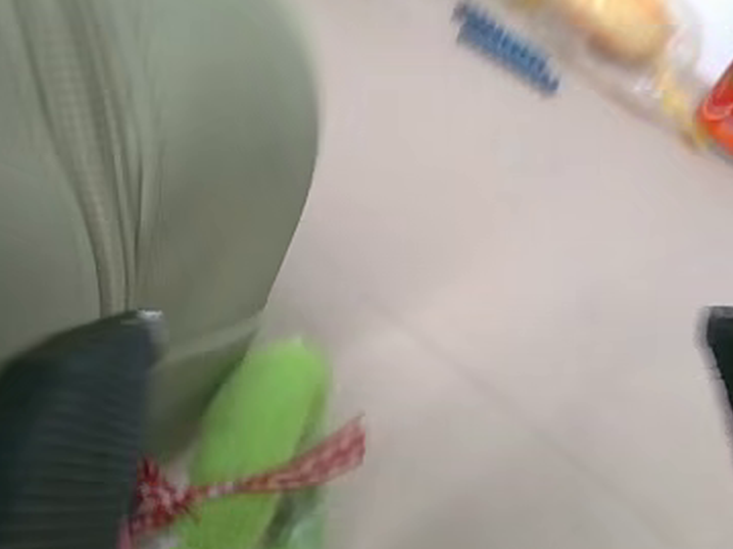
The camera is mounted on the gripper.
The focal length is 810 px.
Estimate depth: the spot at (403, 345). Report lengths in millimetres. Reply in plain English.
From the lens, the spot at (403, 345) is about 284mm away.
Determine the distance from the spot at (548, 84) to the spot at (54, 74). Report lengths in millimetres. Reply in plain English.
Measured point to point, the spot at (548, 84) and the spot at (54, 74) are 392mm apart.
How far is the spot at (276, 435) located from the spot at (403, 345), in millimetres? Reply in plain English.
The spot at (403, 345) lies at a distance from the spot at (276, 435) of about 86mm.
Please determine how far apart the spot at (315, 537) and the spot at (454, 376) are. Report lengths in millimetres. Reply in plain English.
Straight-line distance, the spot at (315, 537) to the spot at (454, 376): 89mm.
